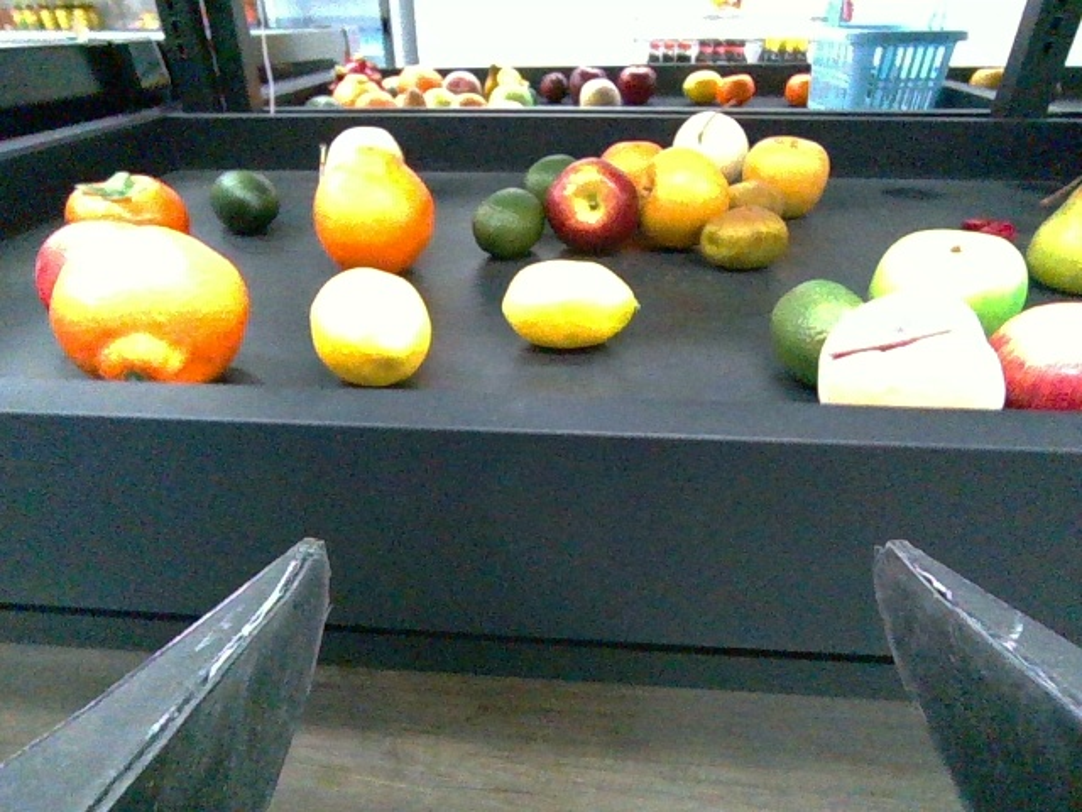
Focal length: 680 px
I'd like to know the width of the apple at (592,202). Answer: Approximately 8.1 cm.
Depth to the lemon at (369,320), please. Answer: 36.0 cm.
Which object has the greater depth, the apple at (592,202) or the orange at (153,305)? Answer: The apple is the more distant one.
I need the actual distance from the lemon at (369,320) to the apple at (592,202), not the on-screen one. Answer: The distance is about 28.0 cm.
